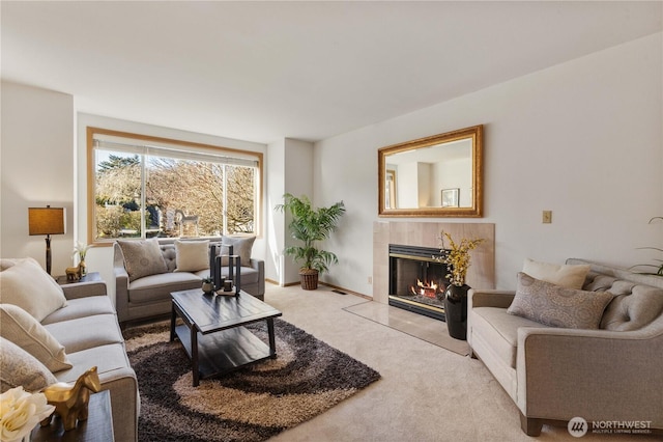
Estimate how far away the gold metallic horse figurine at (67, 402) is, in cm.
96.2
